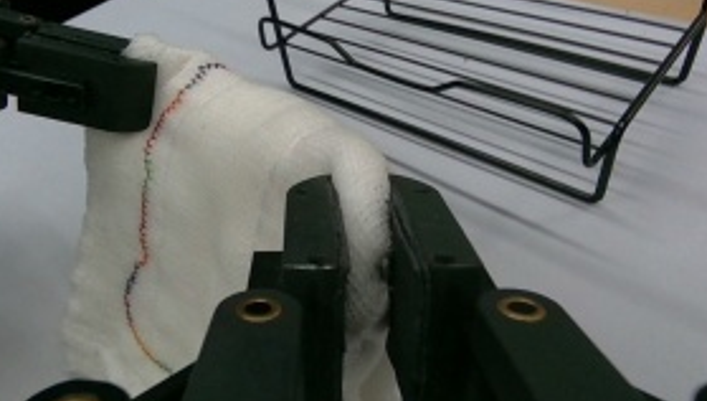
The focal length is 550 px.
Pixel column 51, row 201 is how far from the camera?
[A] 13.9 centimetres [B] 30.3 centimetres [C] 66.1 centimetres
B
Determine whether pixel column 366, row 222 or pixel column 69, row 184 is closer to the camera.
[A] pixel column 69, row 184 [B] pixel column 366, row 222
B
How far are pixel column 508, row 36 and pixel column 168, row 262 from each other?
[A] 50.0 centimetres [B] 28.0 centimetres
B
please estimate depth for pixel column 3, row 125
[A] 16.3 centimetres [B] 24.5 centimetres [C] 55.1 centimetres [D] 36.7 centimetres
D
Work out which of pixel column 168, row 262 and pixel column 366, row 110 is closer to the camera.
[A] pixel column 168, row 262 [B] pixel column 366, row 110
A
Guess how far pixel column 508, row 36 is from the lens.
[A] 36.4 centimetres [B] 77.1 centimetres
A
